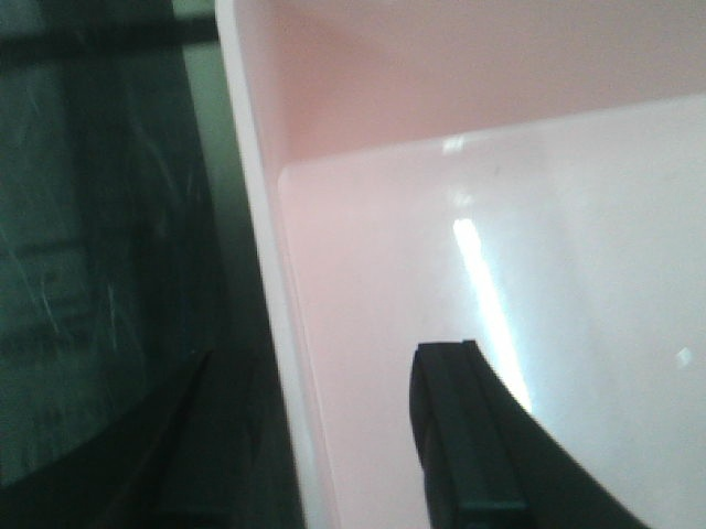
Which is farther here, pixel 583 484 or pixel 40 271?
pixel 40 271

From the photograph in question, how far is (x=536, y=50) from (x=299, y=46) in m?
0.086

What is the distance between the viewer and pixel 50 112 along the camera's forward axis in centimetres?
23.3

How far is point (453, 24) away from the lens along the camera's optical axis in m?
0.175

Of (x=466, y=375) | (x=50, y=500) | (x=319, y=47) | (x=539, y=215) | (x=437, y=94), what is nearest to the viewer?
(x=50, y=500)

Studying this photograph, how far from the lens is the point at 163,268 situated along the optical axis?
21.6 cm

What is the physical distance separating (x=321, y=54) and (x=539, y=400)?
0.489ft

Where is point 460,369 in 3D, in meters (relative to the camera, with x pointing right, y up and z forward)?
(0.021, -0.022, 0.094)

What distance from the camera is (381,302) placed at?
214mm

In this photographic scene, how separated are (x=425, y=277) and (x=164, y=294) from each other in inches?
4.05

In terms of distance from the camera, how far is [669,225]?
0.229 m

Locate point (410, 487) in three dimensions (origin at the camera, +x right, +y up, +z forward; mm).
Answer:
(26, -88, 196)

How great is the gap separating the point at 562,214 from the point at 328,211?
0.320 ft

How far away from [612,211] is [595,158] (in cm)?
2.4

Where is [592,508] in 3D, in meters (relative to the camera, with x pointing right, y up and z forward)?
(0.031, -0.032, 0.067)

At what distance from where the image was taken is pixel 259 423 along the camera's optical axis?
0.097 m

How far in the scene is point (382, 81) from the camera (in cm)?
19.3

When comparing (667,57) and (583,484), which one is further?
(667,57)

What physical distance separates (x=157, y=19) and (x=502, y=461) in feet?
0.796

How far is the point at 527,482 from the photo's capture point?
71mm

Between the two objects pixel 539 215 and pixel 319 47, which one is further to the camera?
pixel 539 215

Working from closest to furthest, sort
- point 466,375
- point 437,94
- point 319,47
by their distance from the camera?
point 466,375 < point 319,47 < point 437,94

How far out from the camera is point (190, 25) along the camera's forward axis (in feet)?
0.819
